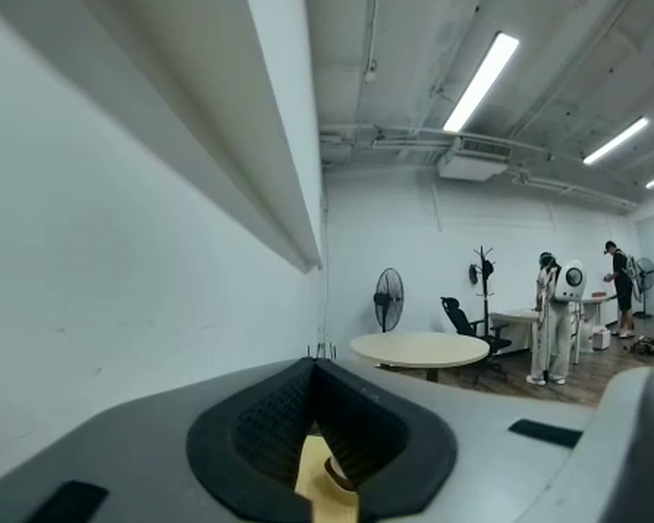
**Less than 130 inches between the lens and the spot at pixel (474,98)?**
Yes

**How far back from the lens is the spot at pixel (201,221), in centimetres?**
39.2 centimetres

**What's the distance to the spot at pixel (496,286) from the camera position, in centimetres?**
309.0 centimetres

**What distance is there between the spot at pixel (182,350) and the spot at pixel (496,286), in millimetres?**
4039 millimetres

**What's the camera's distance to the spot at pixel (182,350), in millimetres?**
326 millimetres

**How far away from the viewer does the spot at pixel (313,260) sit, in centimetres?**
232.6 centimetres

